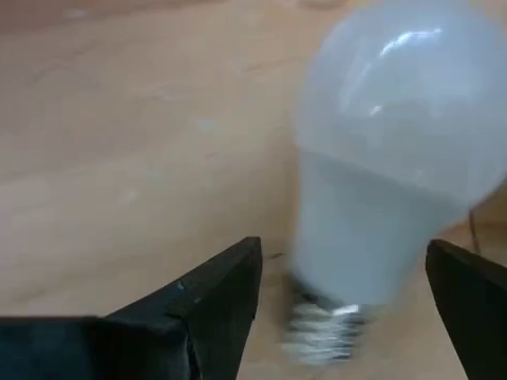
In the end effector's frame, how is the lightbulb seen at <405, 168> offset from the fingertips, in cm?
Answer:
2.6 centimetres to the right, 2.3 centimetres up, 1.8 centimetres forward.
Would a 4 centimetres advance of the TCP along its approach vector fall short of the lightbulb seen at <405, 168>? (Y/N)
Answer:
N.
